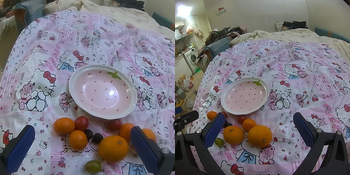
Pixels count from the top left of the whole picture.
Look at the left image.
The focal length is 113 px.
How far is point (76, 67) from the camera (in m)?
0.375
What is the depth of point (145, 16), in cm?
92.9
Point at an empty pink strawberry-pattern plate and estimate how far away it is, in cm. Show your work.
Pixel: (102, 92)
Edges: (71, 75), (134, 107)
Size in pixels = sqrt((134 - 71)^2 + (107 - 75)^2) = 71 px
Actual size: about 19.9 cm
Distance from the camera = focal length * actual size / size in pixels = 113 * 19.9 / 71 = 31.7 cm
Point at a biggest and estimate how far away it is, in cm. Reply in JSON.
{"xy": [113, 148], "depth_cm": 19.0}
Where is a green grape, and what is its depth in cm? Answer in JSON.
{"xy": [93, 166], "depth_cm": 18.1}
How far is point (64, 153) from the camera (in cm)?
20.7
